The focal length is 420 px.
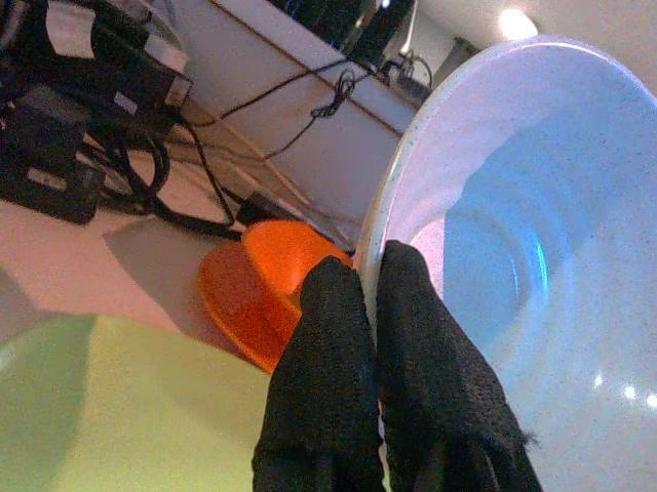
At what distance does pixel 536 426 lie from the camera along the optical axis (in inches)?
6.39

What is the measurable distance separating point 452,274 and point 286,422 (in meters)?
0.112

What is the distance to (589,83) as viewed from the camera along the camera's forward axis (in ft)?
0.411

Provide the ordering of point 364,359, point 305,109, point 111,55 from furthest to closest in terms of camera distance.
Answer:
point 305,109
point 111,55
point 364,359

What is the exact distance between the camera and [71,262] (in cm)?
29.0

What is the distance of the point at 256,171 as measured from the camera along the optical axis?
22.40 inches

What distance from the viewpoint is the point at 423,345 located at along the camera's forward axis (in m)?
0.066

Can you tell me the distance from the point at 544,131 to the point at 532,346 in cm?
8.7

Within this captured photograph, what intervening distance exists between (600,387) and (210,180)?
0.478m

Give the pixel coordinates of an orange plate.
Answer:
(231,292)

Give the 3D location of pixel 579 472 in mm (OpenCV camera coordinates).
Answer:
(94, 83, 154)

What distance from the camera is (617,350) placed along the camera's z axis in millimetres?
169

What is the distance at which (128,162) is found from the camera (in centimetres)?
41.4

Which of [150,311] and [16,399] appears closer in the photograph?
[16,399]

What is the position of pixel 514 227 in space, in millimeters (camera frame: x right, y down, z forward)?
(75, -10, 166)

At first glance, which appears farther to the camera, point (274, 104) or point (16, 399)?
point (274, 104)

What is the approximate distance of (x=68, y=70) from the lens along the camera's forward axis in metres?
0.438
